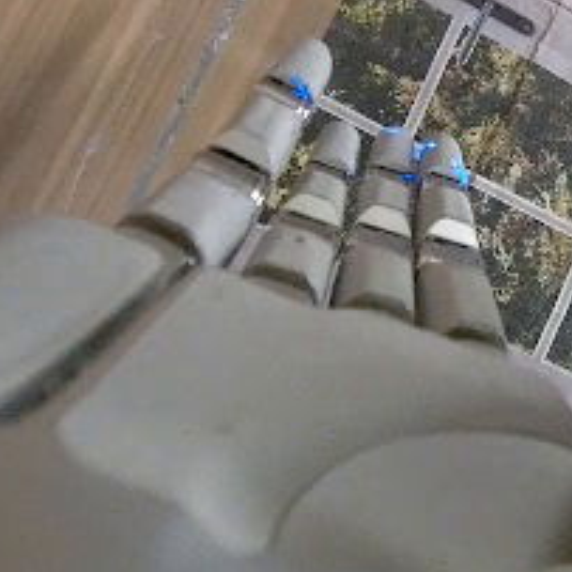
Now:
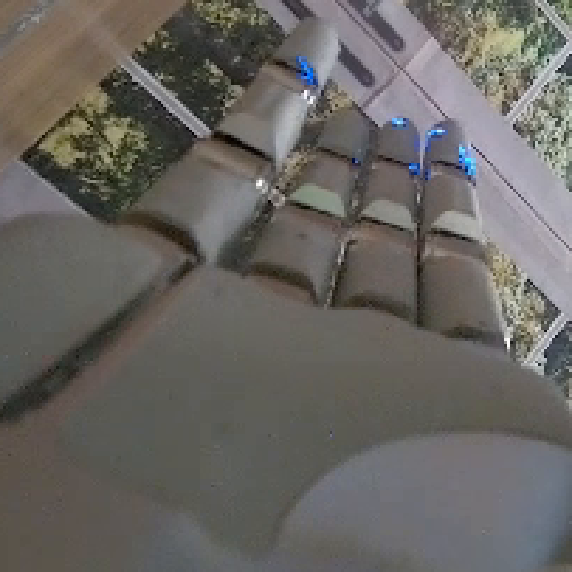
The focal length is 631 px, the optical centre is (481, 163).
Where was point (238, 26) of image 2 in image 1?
[388, 18]
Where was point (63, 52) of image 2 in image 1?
[249, 80]
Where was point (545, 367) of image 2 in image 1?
out of view
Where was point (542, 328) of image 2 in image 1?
out of view
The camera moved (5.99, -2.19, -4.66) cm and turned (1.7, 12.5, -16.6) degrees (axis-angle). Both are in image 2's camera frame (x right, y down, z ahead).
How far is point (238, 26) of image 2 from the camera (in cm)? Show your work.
In image 1: (388, 18)
Lens distortion: small, but non-square pixels can throw off triangulation
Depth ≈ 59.2 cm
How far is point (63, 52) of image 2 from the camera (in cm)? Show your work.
In image 1: (249, 80)
Lens distortion: small, but non-square pixels can throw off triangulation
Depth ≈ 40.2 cm
